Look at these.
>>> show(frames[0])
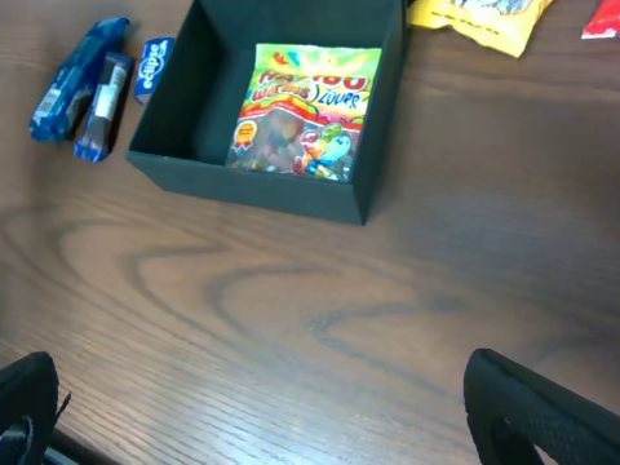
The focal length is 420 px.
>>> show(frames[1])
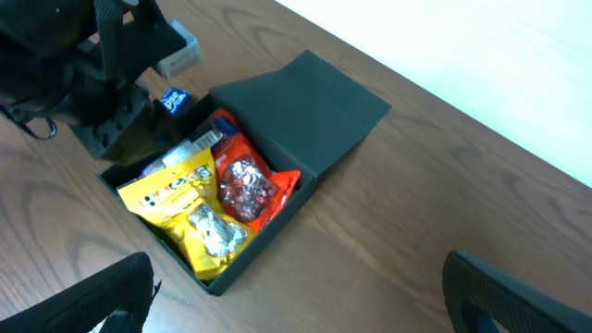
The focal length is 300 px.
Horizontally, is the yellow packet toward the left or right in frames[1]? left
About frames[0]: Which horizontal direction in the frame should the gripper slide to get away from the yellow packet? left
